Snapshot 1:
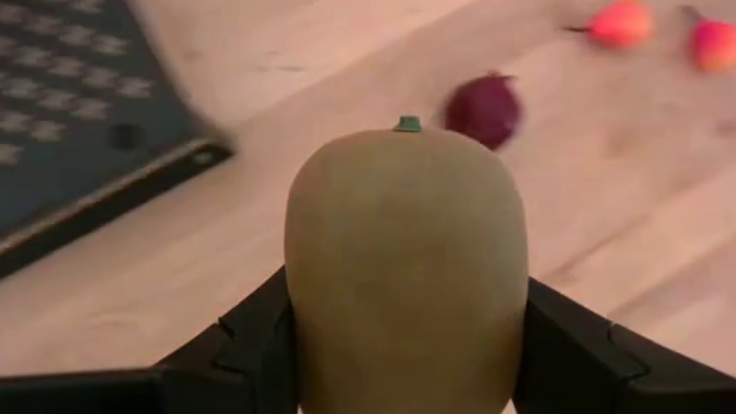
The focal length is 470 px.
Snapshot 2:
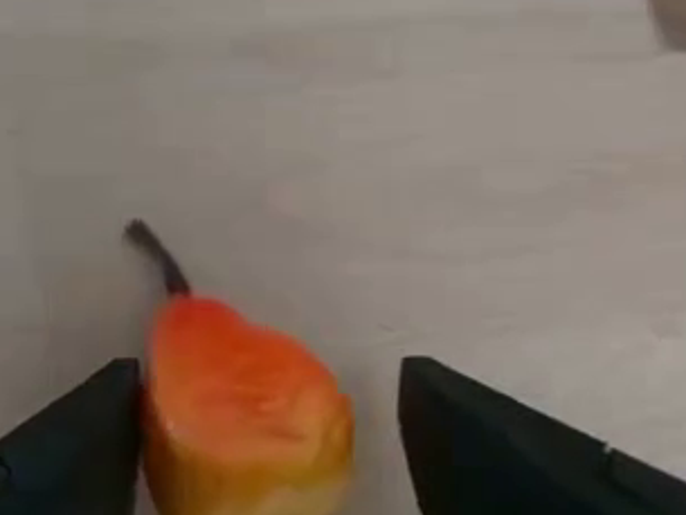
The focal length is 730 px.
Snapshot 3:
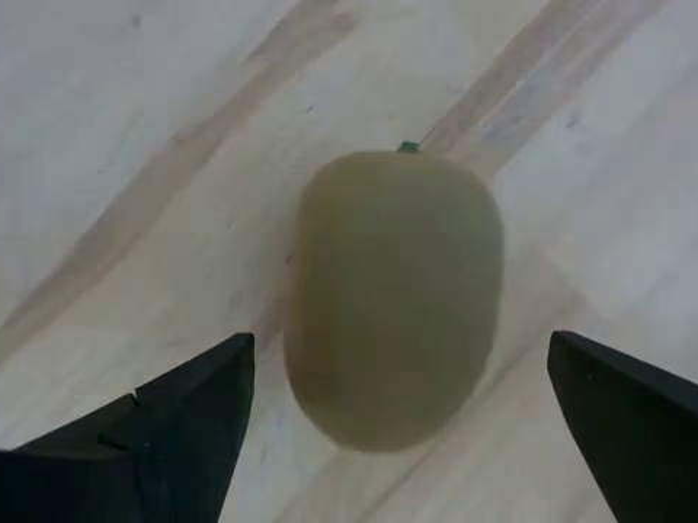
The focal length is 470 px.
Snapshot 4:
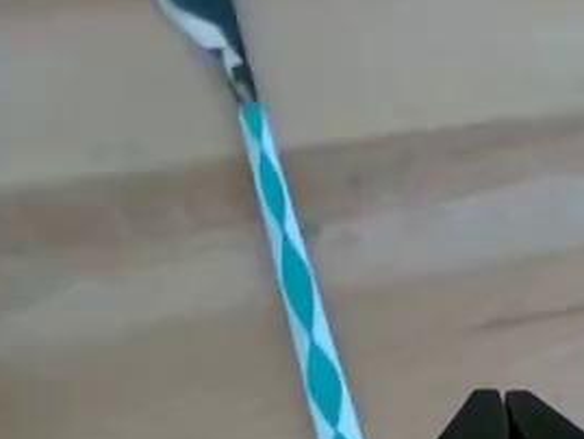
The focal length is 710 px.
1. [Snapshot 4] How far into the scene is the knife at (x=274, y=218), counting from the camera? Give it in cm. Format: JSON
{"estimate_cm": 21.2}
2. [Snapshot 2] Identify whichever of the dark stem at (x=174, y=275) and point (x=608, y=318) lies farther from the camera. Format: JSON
{"estimate": "point (x=608, y=318)"}
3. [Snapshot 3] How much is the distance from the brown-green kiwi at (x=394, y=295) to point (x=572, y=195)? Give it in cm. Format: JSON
{"estimate_cm": 8.5}
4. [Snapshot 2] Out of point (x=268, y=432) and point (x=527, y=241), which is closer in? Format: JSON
{"estimate": "point (x=268, y=432)"}
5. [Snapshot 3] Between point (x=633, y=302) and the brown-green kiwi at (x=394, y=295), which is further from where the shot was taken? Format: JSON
{"estimate": "point (x=633, y=302)"}
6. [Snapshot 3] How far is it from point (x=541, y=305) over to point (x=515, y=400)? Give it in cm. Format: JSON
{"estimate_cm": 3.3}
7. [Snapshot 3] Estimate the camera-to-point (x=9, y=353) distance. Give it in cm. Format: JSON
{"estimate_cm": 11.9}
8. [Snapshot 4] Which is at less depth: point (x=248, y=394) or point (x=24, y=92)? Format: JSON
{"estimate": "point (x=24, y=92)"}
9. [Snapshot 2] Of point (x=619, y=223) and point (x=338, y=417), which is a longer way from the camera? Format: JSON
{"estimate": "point (x=619, y=223)"}
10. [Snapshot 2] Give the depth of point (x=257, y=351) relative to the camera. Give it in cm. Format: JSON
{"estimate_cm": 10.1}
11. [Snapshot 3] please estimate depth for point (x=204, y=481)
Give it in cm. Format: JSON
{"estimate_cm": 8.0}
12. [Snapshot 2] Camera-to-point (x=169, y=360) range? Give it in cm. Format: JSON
{"estimate_cm": 9.7}
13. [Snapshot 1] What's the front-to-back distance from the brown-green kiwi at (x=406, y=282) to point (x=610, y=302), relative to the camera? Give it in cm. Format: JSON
{"estimate_cm": 25.1}
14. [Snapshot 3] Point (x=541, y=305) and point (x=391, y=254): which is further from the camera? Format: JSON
{"estimate": "point (x=541, y=305)"}
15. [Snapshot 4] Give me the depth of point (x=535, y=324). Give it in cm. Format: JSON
{"estimate_cm": 24.1}
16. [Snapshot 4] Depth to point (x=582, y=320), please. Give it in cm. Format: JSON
{"estimate_cm": 24.3}
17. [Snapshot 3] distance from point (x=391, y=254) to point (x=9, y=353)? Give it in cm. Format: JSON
{"estimate_cm": 10.2}
